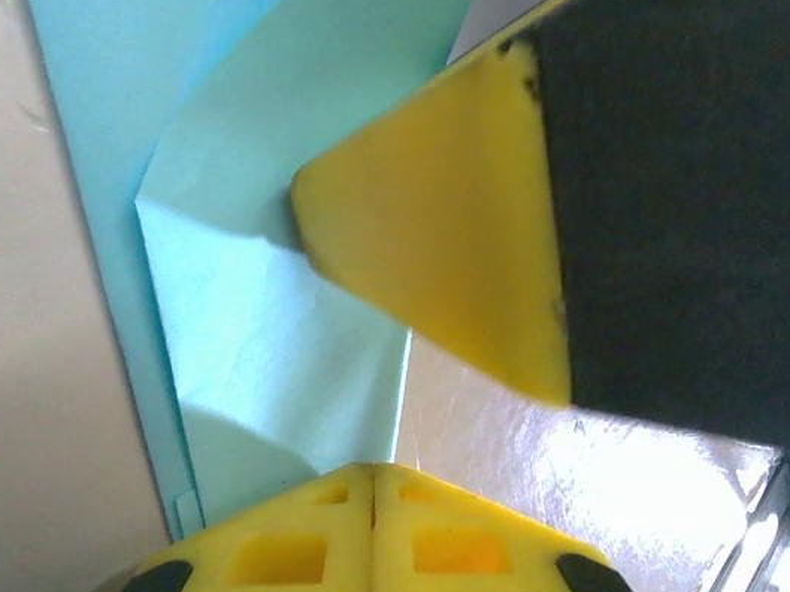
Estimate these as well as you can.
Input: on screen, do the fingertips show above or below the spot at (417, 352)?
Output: below
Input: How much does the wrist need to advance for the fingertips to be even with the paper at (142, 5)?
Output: 0.6 cm
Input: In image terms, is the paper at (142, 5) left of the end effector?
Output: yes
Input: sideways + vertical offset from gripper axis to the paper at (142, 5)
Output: left 2.8 cm, up 7.1 cm
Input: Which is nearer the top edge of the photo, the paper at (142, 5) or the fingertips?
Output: the paper at (142, 5)
